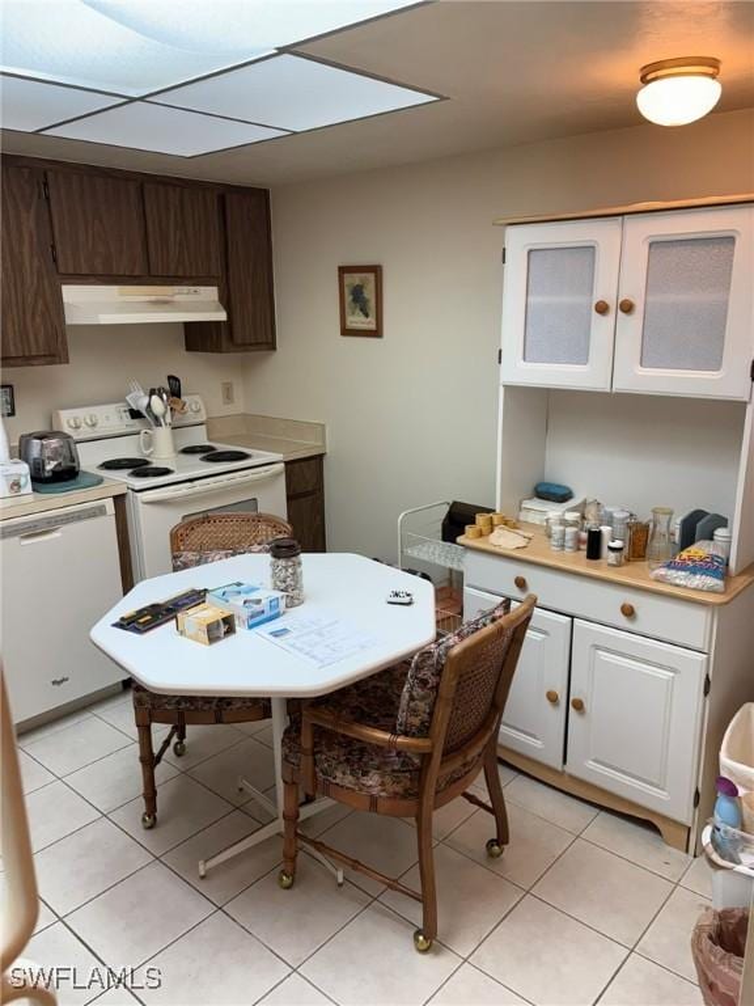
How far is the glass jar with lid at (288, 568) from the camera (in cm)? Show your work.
Edges: (284, 537), (288, 608)
Real size ~ 21.1 cm
Size in the image = sqrt((288 - 284)**2 + (608 - 537)**2) = 71 px
Focal length ~ 740 px
Distance = focal length * real size / size in the image = 740 * 21.1 / 71 = 219.9 cm
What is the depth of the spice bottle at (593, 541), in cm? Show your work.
Edges: (594, 526), (593, 561)
Real size ~ 11.4 cm
Size in the image = sqrt((594 - 593)**2 + (561 - 526)**2) = 35 px
Distance = focal length * real size / size in the image = 740 * 11.4 / 35 = 241.0 cm
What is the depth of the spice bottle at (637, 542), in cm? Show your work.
Edges: (634, 517), (631, 561)
Real size ~ 14.6 cm
Size in the image = sqrt((634 - 631)**2 + (561 - 517)**2) = 44 px
Distance = focal length * real size / size in the image = 740 * 14.6 / 44 = 245.5 cm
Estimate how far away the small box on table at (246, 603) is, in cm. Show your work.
Edges: (207, 595), (283, 614)
Real size ~ 22.7 cm
Size in the image = sqrt((283 - 207)**2 + (614 - 595)**2) = 78 px
Distance = focal length * real size / size in the image = 740 * 22.7 / 78 = 215.4 cm
